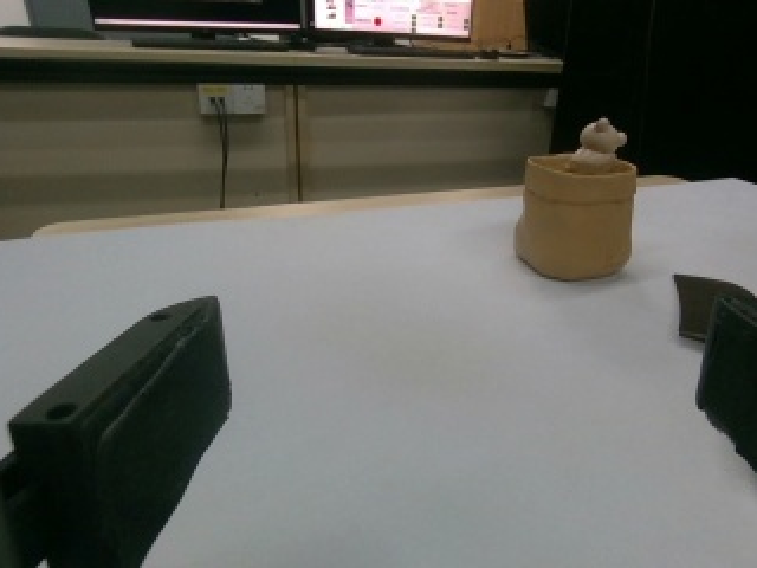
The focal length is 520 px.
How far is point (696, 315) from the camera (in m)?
0.33
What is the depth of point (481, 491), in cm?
20.0
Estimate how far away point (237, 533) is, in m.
0.18
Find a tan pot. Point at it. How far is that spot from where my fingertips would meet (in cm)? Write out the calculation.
Where the fingertips would meet: at (455, 318), depth ≈ 11.4 cm
Tan pot: at (573, 228), depth ≈ 34.8 cm
Forward = object depth - fingertip depth = 34.8 - 11.4 = 23.4 cm
Right of the fingertips ≈ 10.0 cm
Down from the fingertips ≈ -4.5 cm
Straight-line distance = √(forward² + right² + down²) = √(23.4² + 10.0² + (-4.5)²) = 25.8 cm
